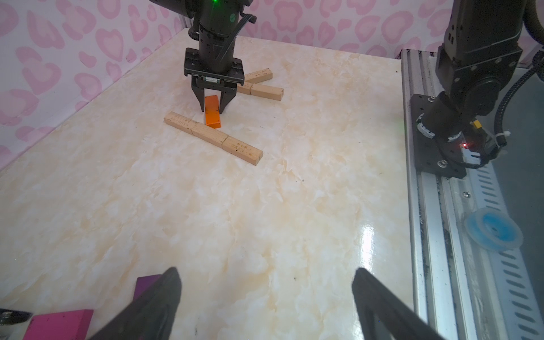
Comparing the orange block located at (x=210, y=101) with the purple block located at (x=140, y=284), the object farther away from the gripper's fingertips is the orange block.
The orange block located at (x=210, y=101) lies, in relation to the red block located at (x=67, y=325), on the right side of it in the image.
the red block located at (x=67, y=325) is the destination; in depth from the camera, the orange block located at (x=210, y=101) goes closer
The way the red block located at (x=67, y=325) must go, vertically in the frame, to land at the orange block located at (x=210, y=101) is up.
